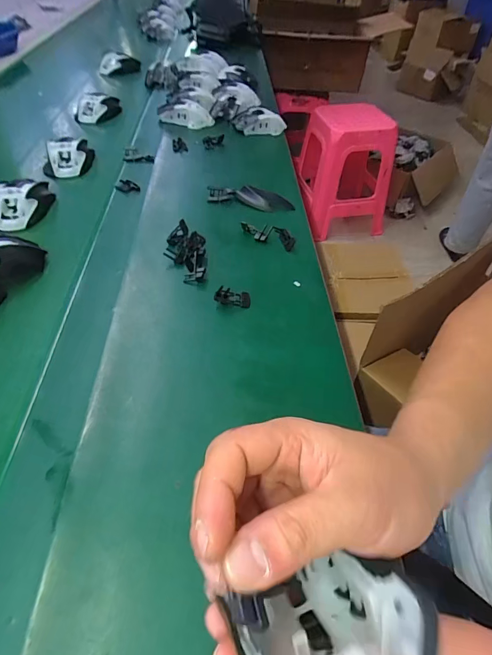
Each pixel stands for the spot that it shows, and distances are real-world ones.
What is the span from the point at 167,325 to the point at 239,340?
8.1 centimetres

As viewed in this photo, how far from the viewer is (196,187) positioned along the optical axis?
595 millimetres

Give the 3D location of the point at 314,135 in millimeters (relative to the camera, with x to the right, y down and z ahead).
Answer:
(280, -782, 1529)

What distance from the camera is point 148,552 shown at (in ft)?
0.874

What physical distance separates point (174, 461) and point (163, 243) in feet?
0.965

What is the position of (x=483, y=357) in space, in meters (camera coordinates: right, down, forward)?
(0.188, 0.023, 0.297)

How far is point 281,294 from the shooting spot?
46.3 centimetres

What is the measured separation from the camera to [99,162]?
2.158ft

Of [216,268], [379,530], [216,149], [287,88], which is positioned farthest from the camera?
[287,88]

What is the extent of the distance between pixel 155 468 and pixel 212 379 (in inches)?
3.86

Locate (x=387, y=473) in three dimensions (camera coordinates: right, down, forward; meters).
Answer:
(0.070, 0.072, 0.185)

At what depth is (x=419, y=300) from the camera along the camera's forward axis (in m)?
0.686

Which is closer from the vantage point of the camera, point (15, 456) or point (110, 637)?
point (110, 637)

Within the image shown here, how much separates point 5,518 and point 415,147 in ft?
6.841

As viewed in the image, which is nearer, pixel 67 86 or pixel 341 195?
pixel 67 86

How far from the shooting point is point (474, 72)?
2186 millimetres

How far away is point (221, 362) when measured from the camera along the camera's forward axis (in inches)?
15.17

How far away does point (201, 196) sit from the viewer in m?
0.579

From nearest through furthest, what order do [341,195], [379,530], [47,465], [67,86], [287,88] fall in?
1. [379,530]
2. [47,465]
3. [67,86]
4. [287,88]
5. [341,195]

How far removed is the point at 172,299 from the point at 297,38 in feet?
4.796

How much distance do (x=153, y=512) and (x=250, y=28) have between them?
141.8cm

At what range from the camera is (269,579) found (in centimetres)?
15.2

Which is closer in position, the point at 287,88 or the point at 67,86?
the point at 67,86
